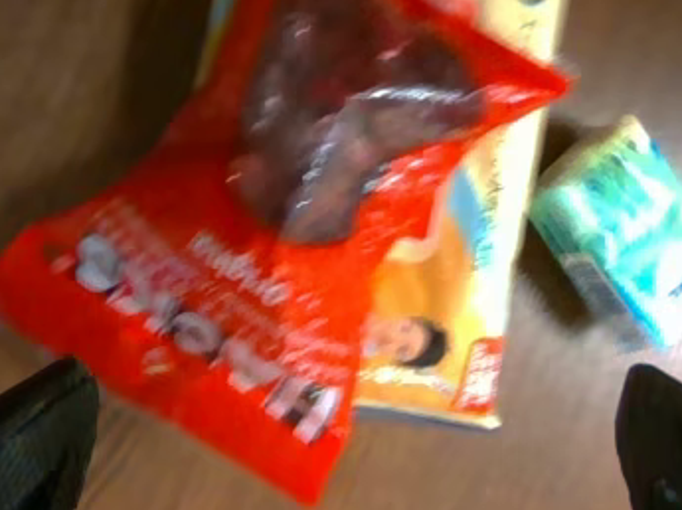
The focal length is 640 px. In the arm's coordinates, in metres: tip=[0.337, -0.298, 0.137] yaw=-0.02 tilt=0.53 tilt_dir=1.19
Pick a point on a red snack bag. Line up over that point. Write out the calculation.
Red snack bag: pixel (190, 283)
Going straight down, the gripper lands at: (294, 305)
Gap right in the image ~ -0.028 m
Gap up in the image ~ 0.005 m
Image right, in the arm's axes = (cos(yaw), sin(yaw)) = (cos(-0.02), sin(-0.02)) = (1.000, -0.020)
Image up, in the arm's axes = (-sin(yaw), cos(yaw)) = (0.020, 1.000)
Move = gap right * image right + gap up * image up = -0.028 * (1.000, -0.020) + 0.005 * (0.020, 1.000) = (-0.028, 0.006) m
Target = tip + move = (0.337, -0.298) + (-0.028, 0.006) = (0.309, -0.292) m
Length of the move = sqrt((-0.028)**2 + 0.006**2) = 0.029 m
Lined up already (within 0.02 m)? 0.029 >= 0.02, so no
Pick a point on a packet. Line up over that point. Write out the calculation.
Packet: pixel (621, 220)
Going straight down, the gripper lands at: (294, 305)
Gap right in the image ~ 0.128 m
Gap up in the image ~ 0.022 m
Image right, in the arm's axes = (cos(yaw), sin(yaw)) = (cos(-0.02), sin(-0.02)) = (1.000, -0.020)
Image up, in the arm's axes = (-sin(yaw), cos(yaw)) = (0.020, 1.000)
Move = gap right * image right + gap up * image up = 0.128 * (1.000, -0.020) + 0.022 * (0.020, 1.000) = (0.128, 0.019) m
Target = tip + move = (0.337, -0.298) + (0.128, 0.019) = (0.465, -0.279) m
Length of the move = sqrt(0.128**2 + 0.019**2) = 0.129 m
Lined up already (within 0.02 m)? 0.129 >= 0.02, so no
